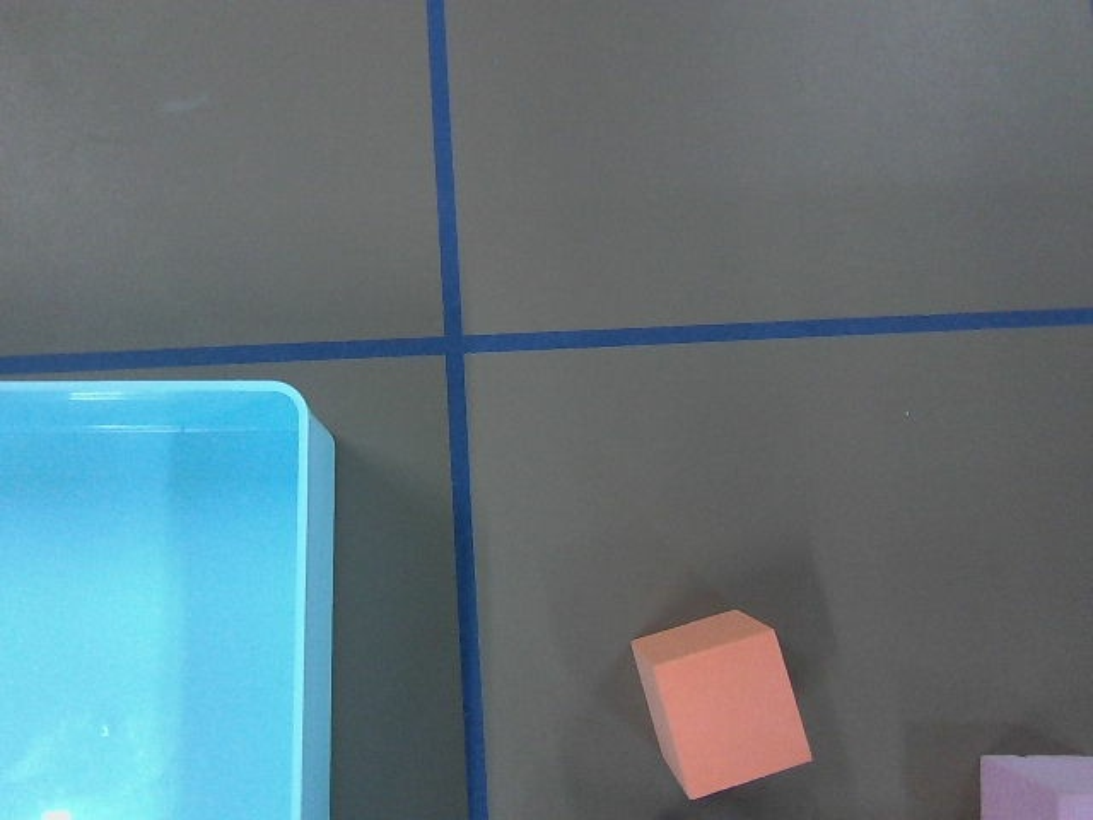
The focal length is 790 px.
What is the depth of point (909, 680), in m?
0.431
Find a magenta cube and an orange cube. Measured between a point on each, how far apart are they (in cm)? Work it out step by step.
Magenta cube: pixel (1049, 786), depth ≈ 38.0 cm
Orange cube: pixel (714, 679), depth ≈ 36.3 cm
Gap in the image plane ≈ 17.6 cm
Depth gap = 38.0 - 36.3 = 1.7 cm
Total distance = sqrt(gap in the image plane^2 + depth gap^2) = sqrt(17.6^2 + 1.7^2) = 17.7 cm
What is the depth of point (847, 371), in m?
0.445
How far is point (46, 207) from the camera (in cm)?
42.9
